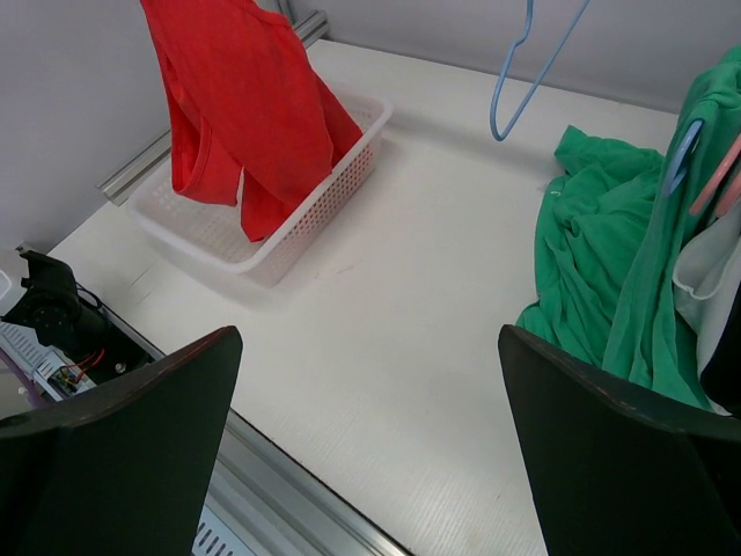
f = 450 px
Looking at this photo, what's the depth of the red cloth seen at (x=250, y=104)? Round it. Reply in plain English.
Roughly 47 centimetres from the viewpoint.
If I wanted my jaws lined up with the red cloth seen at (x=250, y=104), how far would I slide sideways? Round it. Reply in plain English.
Looks like 12 centimetres to the left.
